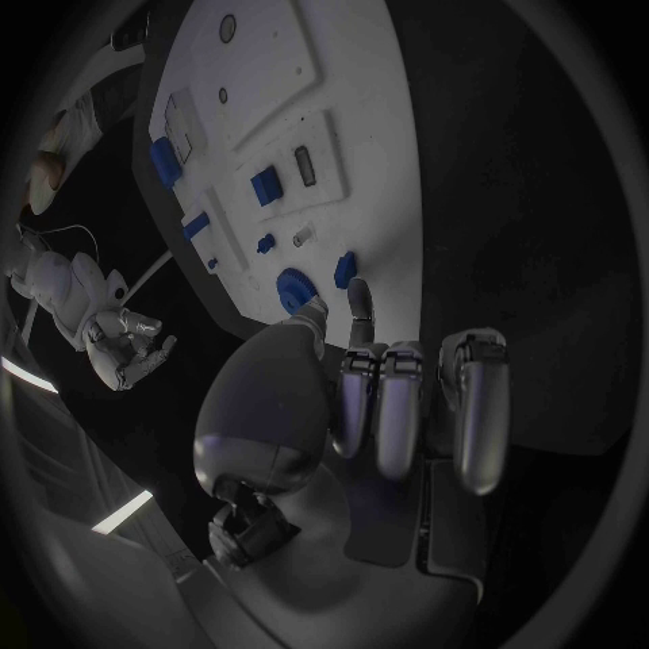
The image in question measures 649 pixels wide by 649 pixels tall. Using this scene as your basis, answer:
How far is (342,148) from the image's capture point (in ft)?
0.316

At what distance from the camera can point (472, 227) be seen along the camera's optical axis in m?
0.087

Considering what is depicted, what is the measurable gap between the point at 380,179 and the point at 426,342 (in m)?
0.123

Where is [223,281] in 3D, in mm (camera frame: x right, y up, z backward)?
(-206, 70, -324)

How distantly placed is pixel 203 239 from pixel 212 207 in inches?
3.28

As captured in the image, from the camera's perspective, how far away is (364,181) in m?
0.104

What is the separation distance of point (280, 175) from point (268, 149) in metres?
0.020

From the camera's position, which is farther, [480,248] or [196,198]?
[196,198]

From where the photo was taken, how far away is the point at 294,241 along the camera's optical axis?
5.84 inches

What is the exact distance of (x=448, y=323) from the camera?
13.5cm

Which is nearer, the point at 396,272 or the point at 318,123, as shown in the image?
the point at 318,123

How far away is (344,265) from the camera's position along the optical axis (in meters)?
0.136

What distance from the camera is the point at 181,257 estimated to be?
424 mm

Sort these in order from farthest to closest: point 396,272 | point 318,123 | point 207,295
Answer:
point 207,295
point 396,272
point 318,123

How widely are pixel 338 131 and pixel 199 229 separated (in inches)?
8.11

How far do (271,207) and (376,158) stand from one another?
3.92 inches

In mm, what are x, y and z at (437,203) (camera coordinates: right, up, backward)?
(69, 61, -92)

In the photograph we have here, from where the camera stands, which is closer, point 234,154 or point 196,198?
point 234,154

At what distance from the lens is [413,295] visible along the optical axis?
13.5 centimetres

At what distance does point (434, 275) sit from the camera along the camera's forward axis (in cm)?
11.9

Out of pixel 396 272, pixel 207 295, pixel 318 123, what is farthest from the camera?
pixel 207 295

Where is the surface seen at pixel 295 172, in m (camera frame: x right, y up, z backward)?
(-0.024, 0.091, -0.116)

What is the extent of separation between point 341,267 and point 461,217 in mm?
90
